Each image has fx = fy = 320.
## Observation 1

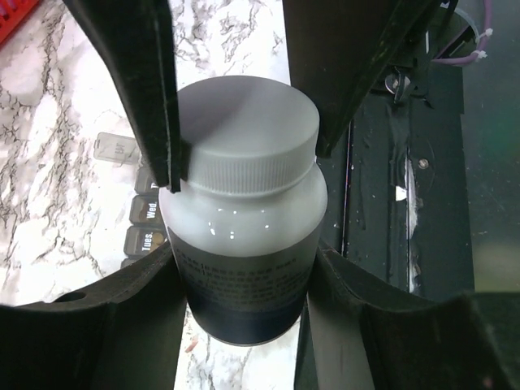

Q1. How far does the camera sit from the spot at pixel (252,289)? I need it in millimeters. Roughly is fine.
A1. around 95 mm

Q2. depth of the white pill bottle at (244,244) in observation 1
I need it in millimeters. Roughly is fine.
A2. around 84 mm

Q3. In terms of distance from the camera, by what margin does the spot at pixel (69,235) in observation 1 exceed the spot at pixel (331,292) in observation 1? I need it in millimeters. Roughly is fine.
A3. around 206 mm

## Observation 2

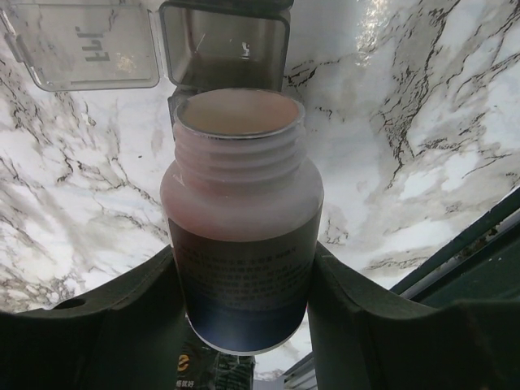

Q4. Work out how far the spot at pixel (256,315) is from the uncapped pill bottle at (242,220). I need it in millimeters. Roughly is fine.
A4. around 36 mm

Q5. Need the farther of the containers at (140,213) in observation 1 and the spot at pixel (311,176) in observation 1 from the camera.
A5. the containers at (140,213) in observation 1

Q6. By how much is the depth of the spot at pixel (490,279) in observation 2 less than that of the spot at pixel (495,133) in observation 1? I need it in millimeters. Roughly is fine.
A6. 116 mm

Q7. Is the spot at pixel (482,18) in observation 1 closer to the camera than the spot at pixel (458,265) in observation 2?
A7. no

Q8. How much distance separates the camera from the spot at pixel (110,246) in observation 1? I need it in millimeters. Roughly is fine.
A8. around 295 mm

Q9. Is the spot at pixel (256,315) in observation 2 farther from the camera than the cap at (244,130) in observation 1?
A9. yes

